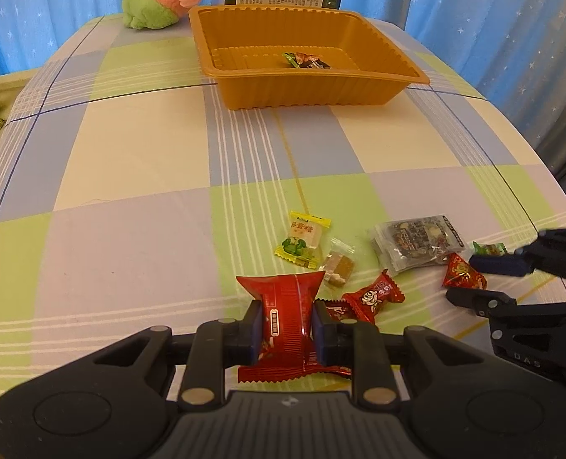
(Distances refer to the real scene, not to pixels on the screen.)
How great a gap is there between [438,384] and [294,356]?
8.1cm

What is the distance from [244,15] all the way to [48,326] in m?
0.43

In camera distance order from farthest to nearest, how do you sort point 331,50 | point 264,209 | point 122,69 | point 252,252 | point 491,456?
point 331,50
point 122,69
point 264,209
point 252,252
point 491,456

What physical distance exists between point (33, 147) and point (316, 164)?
1.021 ft

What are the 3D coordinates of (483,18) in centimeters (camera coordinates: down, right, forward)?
(-62.3, 58.1, 60.7)

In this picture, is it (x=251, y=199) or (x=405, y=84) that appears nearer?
(x=251, y=199)

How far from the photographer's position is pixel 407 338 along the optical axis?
0.09 metres

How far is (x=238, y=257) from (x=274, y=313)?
8.5 cm

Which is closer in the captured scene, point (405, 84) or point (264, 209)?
point (264, 209)

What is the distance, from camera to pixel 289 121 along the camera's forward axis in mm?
318

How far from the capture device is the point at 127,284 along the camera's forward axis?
0.635 feet

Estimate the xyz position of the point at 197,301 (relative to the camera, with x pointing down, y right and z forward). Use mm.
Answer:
(47, -56, 195)

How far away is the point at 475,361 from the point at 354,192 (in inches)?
8.50

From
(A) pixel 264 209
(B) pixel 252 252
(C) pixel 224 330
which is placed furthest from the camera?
(A) pixel 264 209

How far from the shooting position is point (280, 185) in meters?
0.26

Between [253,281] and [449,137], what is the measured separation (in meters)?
0.34

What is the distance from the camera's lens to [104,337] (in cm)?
16.9

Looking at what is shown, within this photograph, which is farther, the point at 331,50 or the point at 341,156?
the point at 331,50

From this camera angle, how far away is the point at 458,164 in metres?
0.33

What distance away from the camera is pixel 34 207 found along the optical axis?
0.698ft

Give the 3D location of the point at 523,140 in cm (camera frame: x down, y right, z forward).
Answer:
(-16.0, 42.5, 41.2)

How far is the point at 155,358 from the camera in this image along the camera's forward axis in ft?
0.24

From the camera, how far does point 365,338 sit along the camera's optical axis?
0.09 m
